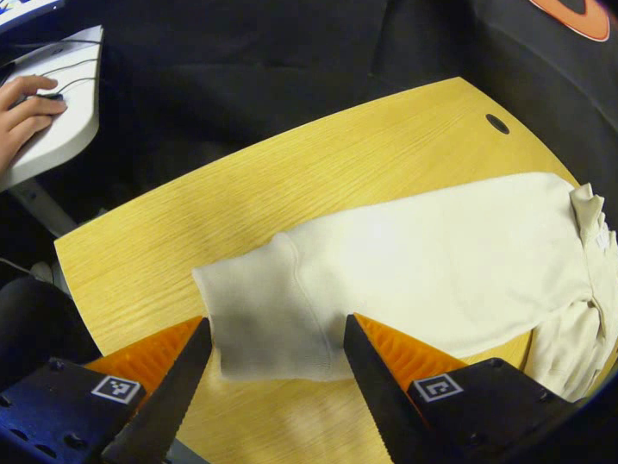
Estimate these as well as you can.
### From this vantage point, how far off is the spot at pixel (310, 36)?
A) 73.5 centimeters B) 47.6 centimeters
B

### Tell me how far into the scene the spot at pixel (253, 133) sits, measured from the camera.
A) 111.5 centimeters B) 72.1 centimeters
B

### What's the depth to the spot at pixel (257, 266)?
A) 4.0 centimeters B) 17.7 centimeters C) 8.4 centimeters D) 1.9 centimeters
B

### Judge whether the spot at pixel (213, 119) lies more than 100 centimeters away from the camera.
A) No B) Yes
A

